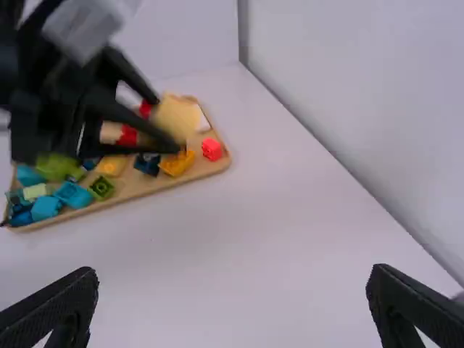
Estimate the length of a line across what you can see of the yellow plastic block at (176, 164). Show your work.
Real span: about 6.0 cm
Edges: (161, 169), (194, 159)
Span in pixels = sqrt((194 - 161)^2 + (169 - 159)^2) = 34 px
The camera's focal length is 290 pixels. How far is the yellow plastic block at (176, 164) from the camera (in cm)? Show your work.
Depth = focal length * real span / span in pixels = 290 * 6.0 / 34 = 51.2 cm
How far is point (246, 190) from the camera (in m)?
0.480
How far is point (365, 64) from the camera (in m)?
0.427
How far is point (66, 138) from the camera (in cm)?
19.6
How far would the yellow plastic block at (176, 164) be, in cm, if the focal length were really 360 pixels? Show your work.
Depth = focal length * real span / span in pixels = 360 * 6.0 / 34 = 63.5 cm
